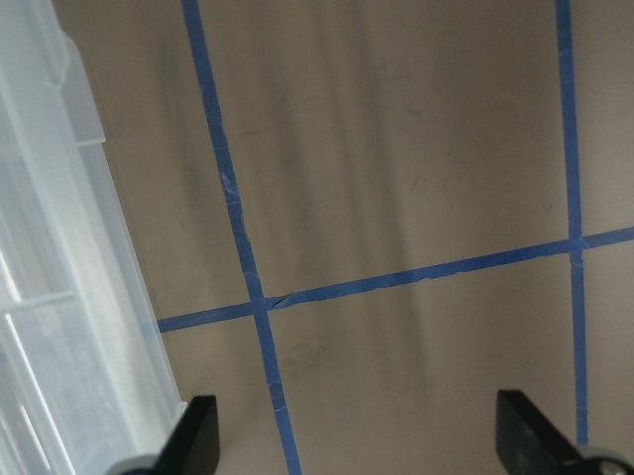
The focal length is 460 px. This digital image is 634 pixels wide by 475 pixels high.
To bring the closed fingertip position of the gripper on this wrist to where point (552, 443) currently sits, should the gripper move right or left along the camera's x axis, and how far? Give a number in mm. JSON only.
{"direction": "right", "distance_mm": 46}

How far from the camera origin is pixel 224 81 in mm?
292

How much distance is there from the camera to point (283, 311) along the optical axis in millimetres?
331

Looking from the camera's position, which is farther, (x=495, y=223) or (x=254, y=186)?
(x=495, y=223)

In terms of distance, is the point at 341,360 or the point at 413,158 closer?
the point at 413,158

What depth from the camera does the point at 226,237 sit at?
12.41 inches

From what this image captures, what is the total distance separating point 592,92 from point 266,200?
0.24m

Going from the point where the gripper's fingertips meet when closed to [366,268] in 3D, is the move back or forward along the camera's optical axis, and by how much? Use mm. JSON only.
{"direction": "forward", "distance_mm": 170}

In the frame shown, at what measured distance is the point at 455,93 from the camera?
1.005ft

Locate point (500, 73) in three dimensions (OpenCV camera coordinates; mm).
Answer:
(119, -108, 306)

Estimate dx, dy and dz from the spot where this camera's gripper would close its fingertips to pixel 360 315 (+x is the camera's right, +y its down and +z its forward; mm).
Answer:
(16, -1, 177)

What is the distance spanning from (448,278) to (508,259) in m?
0.05

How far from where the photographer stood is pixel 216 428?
14.6cm

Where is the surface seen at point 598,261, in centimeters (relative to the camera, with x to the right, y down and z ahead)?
(20.7, 2.1, 34.3)

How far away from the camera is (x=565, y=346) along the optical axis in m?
0.36

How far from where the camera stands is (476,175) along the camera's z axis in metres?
0.32

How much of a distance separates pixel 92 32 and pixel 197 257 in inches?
6.10

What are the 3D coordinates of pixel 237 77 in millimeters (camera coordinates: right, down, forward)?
(-55, -100, 292)

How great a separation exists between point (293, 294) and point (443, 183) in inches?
5.18

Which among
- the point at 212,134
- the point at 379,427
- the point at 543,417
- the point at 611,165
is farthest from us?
the point at 379,427

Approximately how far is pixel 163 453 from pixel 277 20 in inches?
10.11

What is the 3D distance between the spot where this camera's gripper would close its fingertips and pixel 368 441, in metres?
0.23

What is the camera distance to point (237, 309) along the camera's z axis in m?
0.33

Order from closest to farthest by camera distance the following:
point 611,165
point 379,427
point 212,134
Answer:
1. point 212,134
2. point 611,165
3. point 379,427

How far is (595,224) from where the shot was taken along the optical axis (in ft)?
1.10

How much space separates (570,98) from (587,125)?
2.4cm
